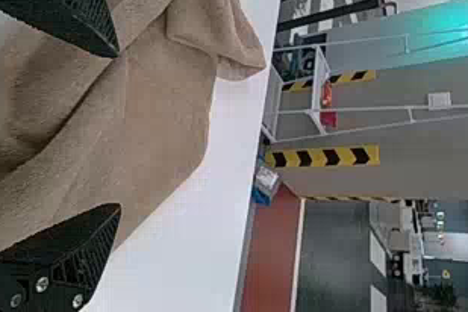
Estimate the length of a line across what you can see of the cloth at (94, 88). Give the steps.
True span ≈ 20.3 cm
Opposite edges: (40, 32), (184, 179)
Span in pixels = sqrt((184 - 40)^2 + (179 - 32)^2) = 206 px
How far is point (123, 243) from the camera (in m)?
0.320
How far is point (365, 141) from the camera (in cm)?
213.9
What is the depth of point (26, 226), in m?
0.216
